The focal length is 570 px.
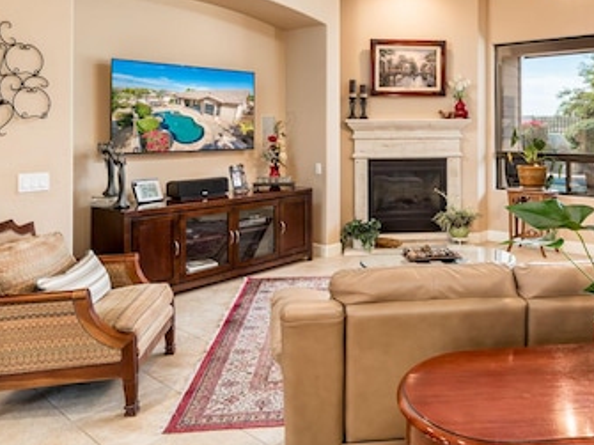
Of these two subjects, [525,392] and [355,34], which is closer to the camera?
[525,392]

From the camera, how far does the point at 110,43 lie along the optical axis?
207 inches

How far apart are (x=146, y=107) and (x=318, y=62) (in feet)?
6.36

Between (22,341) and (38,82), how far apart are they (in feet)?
5.30

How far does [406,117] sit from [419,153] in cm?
44

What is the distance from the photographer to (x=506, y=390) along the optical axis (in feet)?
4.36

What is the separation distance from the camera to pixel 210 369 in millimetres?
3493

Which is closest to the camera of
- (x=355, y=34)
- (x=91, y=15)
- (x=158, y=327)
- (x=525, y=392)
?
(x=525, y=392)

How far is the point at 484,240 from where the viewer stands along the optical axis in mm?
6750

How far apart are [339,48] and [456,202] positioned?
7.46 feet

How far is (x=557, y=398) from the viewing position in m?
1.28

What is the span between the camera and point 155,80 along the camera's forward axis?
17.7ft

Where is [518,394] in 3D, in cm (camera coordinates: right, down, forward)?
(53, 41, 131)

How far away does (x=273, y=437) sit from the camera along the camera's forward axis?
8.87 ft

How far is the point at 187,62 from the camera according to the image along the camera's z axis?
576cm

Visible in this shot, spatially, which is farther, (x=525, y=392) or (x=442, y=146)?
(x=442, y=146)

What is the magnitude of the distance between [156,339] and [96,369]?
0.40m

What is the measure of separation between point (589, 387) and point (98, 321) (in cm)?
233

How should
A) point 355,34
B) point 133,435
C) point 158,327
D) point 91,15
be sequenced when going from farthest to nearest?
1. point 355,34
2. point 91,15
3. point 158,327
4. point 133,435

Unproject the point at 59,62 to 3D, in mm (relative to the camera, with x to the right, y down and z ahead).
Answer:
(-1454, -1007, 3763)

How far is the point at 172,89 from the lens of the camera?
18.1 feet

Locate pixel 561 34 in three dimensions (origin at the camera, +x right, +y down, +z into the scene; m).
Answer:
(3.02, -2.16, 5.99)
